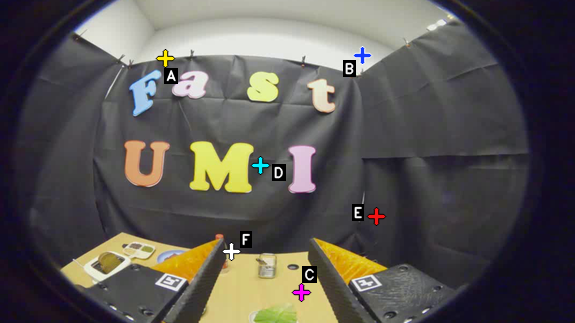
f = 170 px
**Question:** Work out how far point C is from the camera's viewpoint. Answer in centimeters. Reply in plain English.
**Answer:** The range from the camera to point C is 48.5 centimetres.

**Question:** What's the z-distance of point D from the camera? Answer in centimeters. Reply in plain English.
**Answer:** From the viewpoint of this photo, point D is 96.4 centimetres away.

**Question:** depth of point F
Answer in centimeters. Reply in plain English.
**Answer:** Point F appears at a camera distance of 88.7 centimetres.

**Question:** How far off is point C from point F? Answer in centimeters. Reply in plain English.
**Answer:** The 3D distance between point F and point C comes to 57.1 centimetres.

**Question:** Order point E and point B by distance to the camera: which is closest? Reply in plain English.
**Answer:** Depth-wise, of point E and point B, the nearer is point E.

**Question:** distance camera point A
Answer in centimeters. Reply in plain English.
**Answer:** Relative to the camera, point A sits at a depth of 78.5 centimetres.

